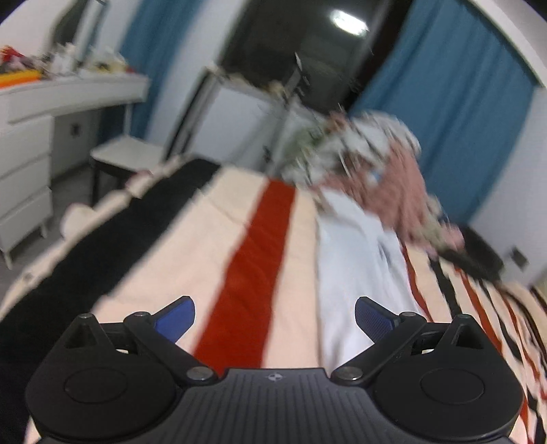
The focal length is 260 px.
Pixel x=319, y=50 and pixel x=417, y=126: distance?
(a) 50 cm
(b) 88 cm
(b) 88 cm
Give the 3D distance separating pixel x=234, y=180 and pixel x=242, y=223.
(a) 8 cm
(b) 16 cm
(b) 16 cm
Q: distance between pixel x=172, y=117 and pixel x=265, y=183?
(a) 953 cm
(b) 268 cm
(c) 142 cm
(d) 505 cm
(c) 142 cm
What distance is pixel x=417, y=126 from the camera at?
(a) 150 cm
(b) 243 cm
(a) 150 cm
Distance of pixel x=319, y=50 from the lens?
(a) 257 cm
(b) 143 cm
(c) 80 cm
(b) 143 cm
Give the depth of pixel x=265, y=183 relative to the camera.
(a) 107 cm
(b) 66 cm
(b) 66 cm
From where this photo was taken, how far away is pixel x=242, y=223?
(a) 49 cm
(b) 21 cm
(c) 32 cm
(a) 49 cm
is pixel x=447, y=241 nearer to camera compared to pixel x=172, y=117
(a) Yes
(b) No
(a) Yes
